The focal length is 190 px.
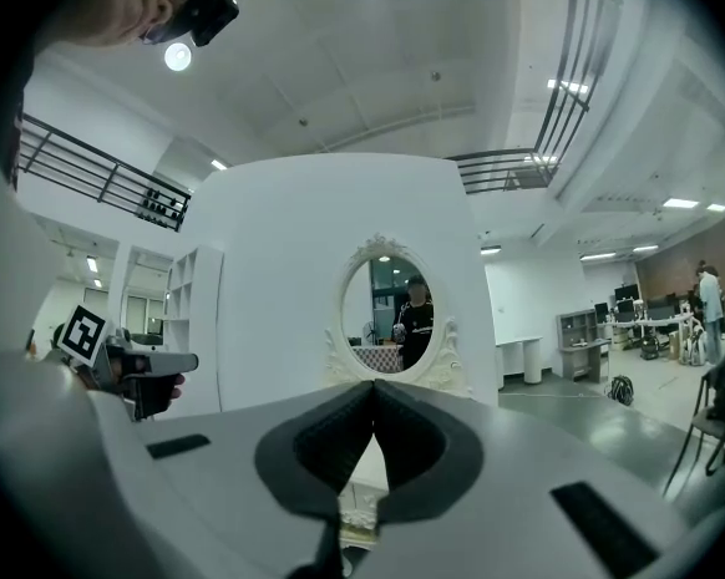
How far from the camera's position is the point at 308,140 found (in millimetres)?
3960

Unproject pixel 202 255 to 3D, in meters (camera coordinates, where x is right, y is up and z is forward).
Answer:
(-1.435, 0.299, 1.403)

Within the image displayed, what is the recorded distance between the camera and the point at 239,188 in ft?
5.647

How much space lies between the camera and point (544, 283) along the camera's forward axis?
2.592 meters

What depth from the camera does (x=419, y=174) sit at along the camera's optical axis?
91.7cm

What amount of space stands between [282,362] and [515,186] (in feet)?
11.432

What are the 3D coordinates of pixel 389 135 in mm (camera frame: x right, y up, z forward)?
(611, 3859, 3879)

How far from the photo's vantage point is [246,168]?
1.791 meters

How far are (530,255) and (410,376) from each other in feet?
12.315

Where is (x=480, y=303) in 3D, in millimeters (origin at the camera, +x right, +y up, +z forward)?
(501, -59, 713)

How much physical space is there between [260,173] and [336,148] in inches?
144.52

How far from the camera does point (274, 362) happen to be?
1.070 meters

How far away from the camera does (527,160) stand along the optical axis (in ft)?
6.516

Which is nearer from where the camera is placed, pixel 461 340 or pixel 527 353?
pixel 461 340

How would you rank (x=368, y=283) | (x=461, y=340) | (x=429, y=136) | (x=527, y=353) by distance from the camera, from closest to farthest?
1. (x=461, y=340)
2. (x=368, y=283)
3. (x=527, y=353)
4. (x=429, y=136)

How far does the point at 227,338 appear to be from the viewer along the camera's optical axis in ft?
4.422

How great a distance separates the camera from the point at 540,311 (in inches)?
101.35

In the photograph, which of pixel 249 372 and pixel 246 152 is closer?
pixel 249 372

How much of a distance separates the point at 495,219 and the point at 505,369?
2587 mm

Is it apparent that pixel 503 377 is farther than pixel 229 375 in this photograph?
Yes

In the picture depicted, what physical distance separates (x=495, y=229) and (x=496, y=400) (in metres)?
2.893

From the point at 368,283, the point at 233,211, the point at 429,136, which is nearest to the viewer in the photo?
the point at 368,283

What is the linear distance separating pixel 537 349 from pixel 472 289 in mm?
2965
